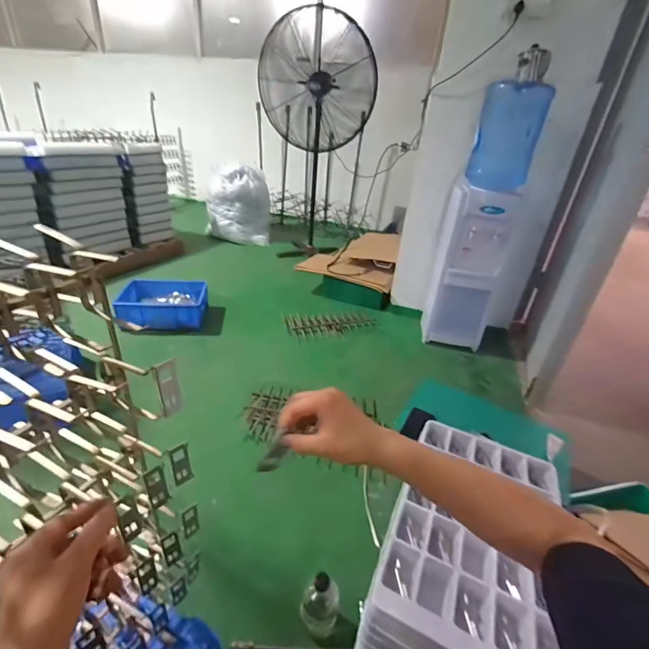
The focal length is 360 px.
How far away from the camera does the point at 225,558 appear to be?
889 mm

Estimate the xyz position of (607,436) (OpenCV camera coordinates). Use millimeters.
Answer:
(1171, 463, 1478)

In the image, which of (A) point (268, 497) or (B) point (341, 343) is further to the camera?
(B) point (341, 343)

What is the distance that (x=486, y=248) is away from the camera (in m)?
1.505

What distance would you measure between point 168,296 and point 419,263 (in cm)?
136.1

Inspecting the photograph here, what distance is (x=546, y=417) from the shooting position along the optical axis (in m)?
1.610

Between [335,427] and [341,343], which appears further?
[341,343]

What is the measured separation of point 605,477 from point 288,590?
1490 millimetres

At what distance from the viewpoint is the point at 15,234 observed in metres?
1.823

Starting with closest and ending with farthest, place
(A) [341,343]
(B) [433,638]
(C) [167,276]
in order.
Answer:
(B) [433,638]
(A) [341,343]
(C) [167,276]

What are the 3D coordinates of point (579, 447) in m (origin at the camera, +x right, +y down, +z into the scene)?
(1.147, 0.556, 1.607)

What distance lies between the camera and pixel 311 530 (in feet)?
3.042

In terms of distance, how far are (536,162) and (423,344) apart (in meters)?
0.882

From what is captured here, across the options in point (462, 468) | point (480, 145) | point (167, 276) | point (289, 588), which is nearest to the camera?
point (462, 468)

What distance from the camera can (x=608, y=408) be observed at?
144.2cm

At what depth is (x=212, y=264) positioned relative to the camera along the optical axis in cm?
204.7

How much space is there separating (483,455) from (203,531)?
0.743m

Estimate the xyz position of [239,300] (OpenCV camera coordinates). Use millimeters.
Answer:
(-481, -137, 2021)

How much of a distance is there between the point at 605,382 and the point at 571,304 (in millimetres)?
494

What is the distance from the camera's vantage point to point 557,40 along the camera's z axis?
1.287 m

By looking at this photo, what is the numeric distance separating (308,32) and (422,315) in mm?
1895

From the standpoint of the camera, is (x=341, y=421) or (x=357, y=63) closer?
(x=341, y=421)

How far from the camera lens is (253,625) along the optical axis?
0.774m
